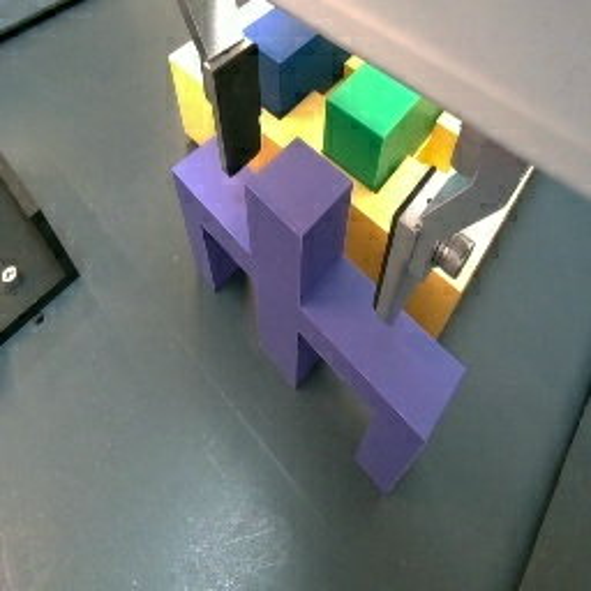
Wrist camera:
distance camera the spot at pixel (532, 215)
Give it in cm.
26.3 centimeters
Report the point-to-point distance between the spot at pixel (446, 278) and the spot at pixel (412, 548). Give it in cm.
10.0 centimeters
Find which of the spot at pixel (587, 275) and the spot at pixel (520, 416) lies farther from the camera.
the spot at pixel (587, 275)
For this photo, is the spot at pixel (412, 548) or the spot at pixel (165, 141) closer to the camera?
the spot at pixel (412, 548)
Please determine how far apart the spot at pixel (532, 215) and the spot at pixel (587, 275) are. Give it in cm.
4.7 centimeters
